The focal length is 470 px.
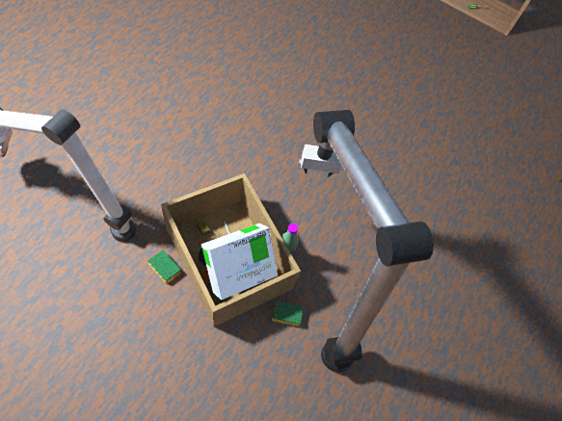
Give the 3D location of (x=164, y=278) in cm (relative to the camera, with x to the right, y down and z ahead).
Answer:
(-38.5, 22.7, 155.0)

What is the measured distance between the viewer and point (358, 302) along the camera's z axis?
1.17 meters

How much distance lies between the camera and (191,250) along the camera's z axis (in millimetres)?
1641

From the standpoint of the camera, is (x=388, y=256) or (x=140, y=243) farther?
(x=140, y=243)

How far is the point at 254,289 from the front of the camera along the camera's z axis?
1425 millimetres

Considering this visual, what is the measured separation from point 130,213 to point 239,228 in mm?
379

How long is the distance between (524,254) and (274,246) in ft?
3.29

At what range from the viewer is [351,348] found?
53.01 inches

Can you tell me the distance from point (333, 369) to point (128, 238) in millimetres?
816

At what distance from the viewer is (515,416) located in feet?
4.90

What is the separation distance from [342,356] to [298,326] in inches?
8.33

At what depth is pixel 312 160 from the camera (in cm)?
137.6

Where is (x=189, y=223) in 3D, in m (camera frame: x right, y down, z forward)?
(-0.329, 0.049, 1.691)

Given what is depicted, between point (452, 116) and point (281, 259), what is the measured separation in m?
1.11

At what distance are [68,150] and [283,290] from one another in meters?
0.78

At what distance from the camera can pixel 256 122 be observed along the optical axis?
195.3 cm

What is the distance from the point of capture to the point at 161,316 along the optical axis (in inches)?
59.91

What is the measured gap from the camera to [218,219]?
1714 millimetres

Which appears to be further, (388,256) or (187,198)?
(187,198)

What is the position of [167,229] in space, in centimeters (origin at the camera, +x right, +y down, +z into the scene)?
(-40.0, 6.9, 166.0)
